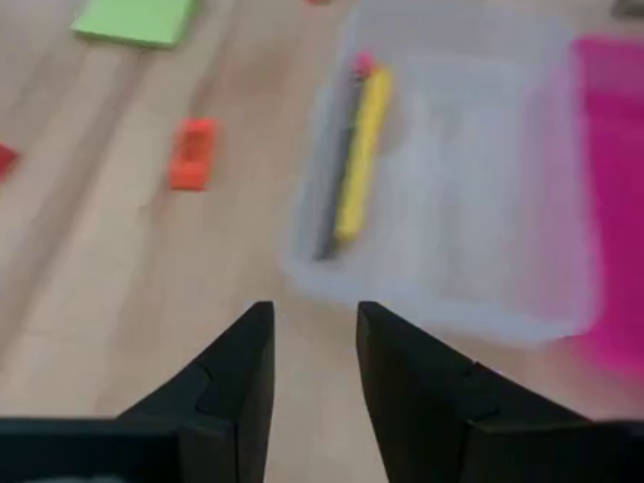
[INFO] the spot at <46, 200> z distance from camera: 25.4 centimeters
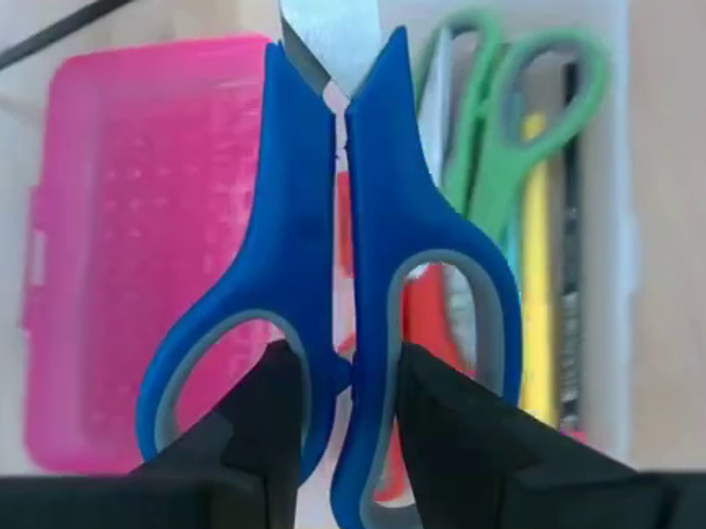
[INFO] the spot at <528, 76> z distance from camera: 22.1 centimeters
